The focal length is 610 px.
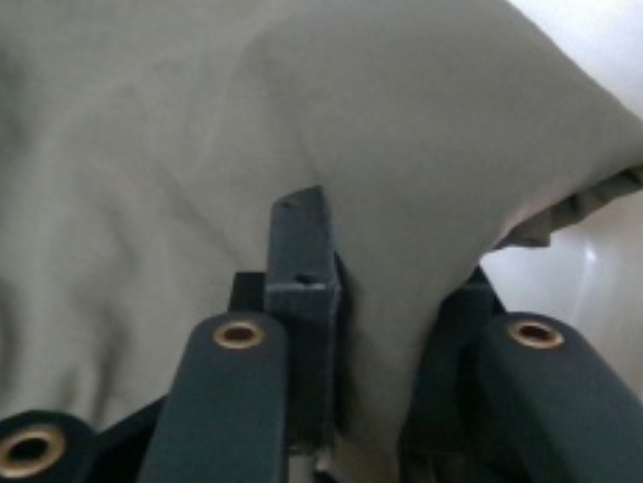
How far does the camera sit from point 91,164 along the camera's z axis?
6.66 inches

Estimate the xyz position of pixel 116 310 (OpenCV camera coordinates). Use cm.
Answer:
(-5.4, 1.8, 15.8)

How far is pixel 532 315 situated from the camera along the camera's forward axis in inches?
2.92

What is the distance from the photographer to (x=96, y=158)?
169 millimetres

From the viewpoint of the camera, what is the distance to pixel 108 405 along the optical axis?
5.59 inches

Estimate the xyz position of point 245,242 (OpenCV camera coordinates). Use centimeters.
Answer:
(-1.8, 0.0, 14.7)

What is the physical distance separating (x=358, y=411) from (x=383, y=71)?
2.16 inches

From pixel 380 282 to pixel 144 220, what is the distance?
0.316 ft

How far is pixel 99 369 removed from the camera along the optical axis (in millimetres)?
149

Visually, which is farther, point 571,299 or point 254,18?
point 571,299

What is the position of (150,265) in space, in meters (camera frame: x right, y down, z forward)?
(-0.045, 0.006, 0.160)

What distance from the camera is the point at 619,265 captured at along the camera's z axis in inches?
5.97

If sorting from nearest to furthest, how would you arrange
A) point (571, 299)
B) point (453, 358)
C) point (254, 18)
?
point (453, 358) < point (254, 18) < point (571, 299)

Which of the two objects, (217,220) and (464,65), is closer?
(464,65)

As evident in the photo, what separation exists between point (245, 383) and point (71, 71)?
0.469 ft

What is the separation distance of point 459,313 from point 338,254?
19 millimetres

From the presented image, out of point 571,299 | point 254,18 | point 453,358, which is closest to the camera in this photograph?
point 453,358

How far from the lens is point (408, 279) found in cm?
8.5

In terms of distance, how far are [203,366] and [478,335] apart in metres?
0.032

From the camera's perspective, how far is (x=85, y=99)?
17.2cm

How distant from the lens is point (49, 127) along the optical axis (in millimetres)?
174

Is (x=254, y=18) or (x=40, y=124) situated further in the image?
(x=40, y=124)

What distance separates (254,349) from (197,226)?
95 millimetres
